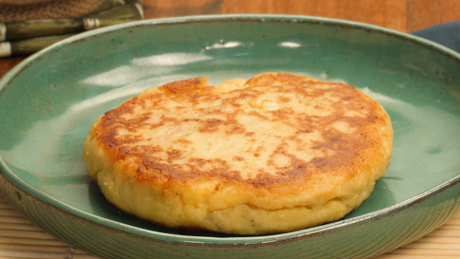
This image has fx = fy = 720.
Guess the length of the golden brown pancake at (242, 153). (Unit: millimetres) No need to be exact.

roughly 118 mm

